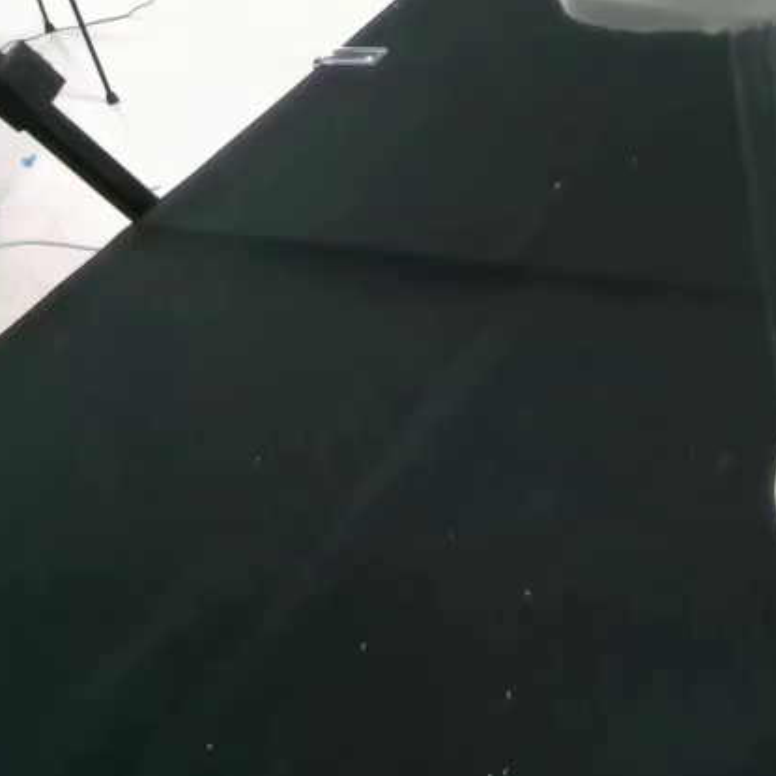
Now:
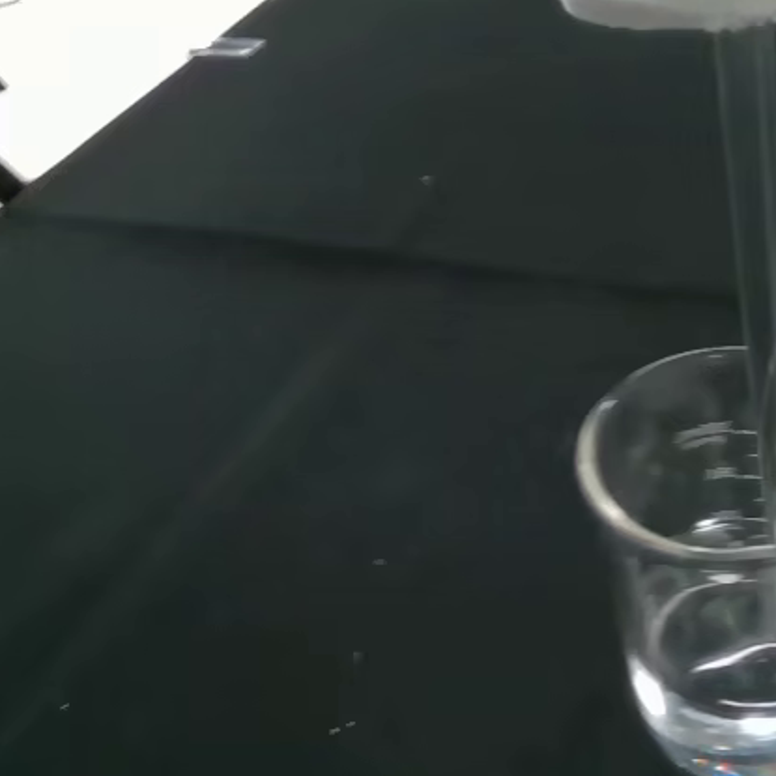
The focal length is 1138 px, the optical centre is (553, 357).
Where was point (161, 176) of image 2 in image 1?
[289, 187]
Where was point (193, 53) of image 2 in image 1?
[318, 62]
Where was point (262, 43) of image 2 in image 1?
[385, 52]
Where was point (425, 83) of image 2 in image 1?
[551, 88]
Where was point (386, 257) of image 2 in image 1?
[518, 268]
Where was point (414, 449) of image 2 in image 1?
[556, 470]
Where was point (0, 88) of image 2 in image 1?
[113, 101]
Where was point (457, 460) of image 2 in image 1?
[602, 482]
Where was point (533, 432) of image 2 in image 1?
[683, 454]
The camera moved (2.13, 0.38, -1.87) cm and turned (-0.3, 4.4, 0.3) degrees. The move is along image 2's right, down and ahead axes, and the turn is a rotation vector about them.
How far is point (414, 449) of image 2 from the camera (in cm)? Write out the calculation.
Same point in image 1: (556, 470)
Lens distortion: small
Without the rotation = (556, 470) rotated by (0.3, -4.4, -0.3) degrees = (469, 464)
Shift in x = 469 − 414 = 55 px
Pixels from centre = 469 − 553 = -84 px
Depth = (focal length × move right − pixels from centre × move ahead) ÷ shift = (1138 × 2.13 − (-84) × (-1.87)) ÷ 55 = (2423.94 − 157.08) ÷ 55 = 2266.86 ÷ 55 = 41.2 cm
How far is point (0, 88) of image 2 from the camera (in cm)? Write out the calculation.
Same point in image 1: (113, 101)
Lens distortion: too large to triangulate
Depth ≈ 255.5 cm
